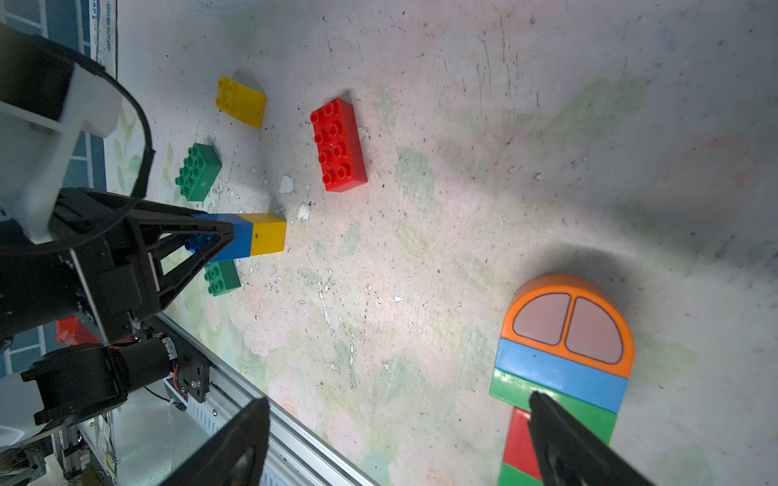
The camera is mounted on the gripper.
<question>Looking at the green brick located at (198, 173), how wide is it?
a: 8.0cm
b: 4.1cm
c: 1.0cm
d: 2.1cm</question>
<answer>b</answer>
<question>Quick question, how long is the green brick located at (198, 173)?
a: 63.0cm
b: 30.4cm
c: 7.1cm
d: 14.7cm</question>
<answer>c</answer>
<question>What's the camera depth reading for the green brick located at (198, 173)?
a: 33.4cm
b: 19.7cm</question>
<answer>a</answer>
